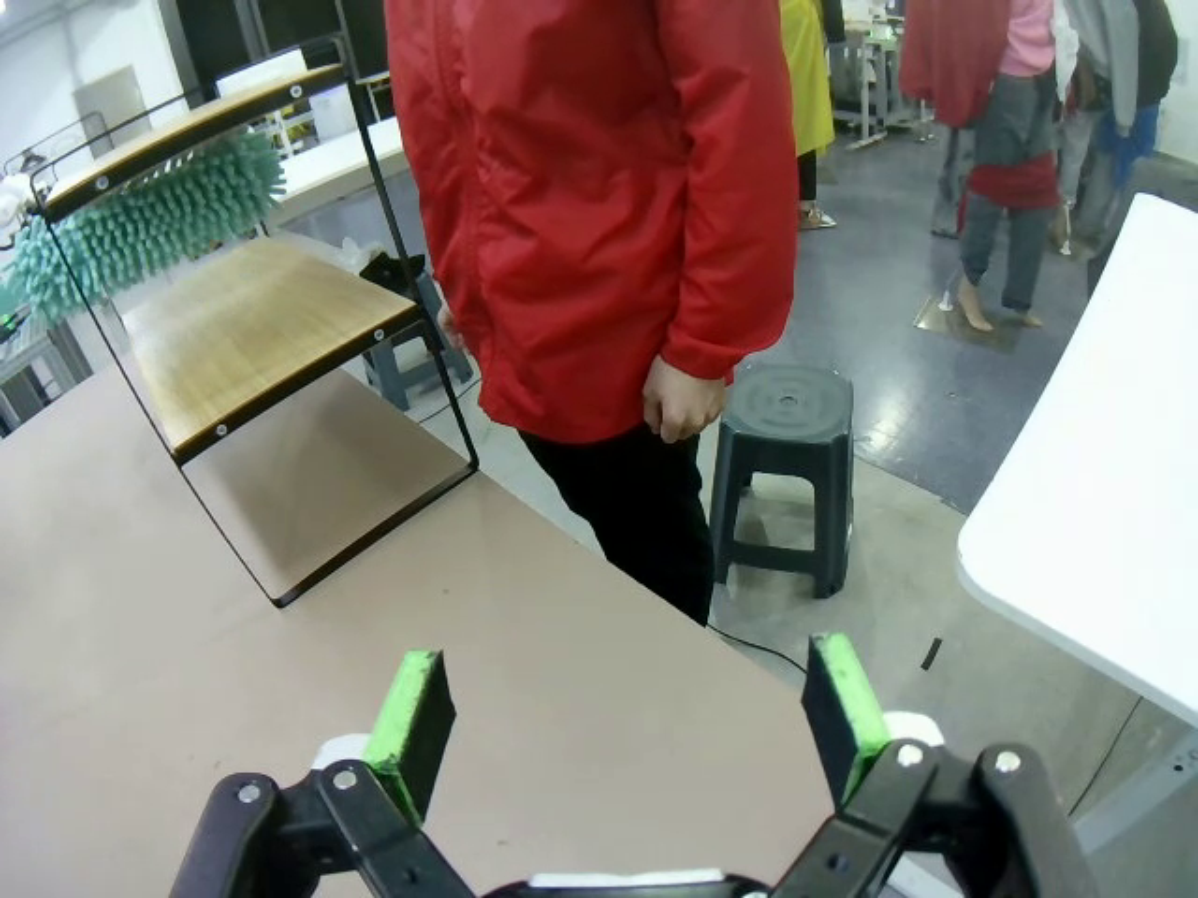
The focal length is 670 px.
The span of the dark stool along its longest direction is 44 centimeters.
Measured across, the dark stool comes to 28 centimeters.
The segment joining the shelf at column 242, row 318 and the dark stool at column 788, row 421 has a length of 101 centimeters.
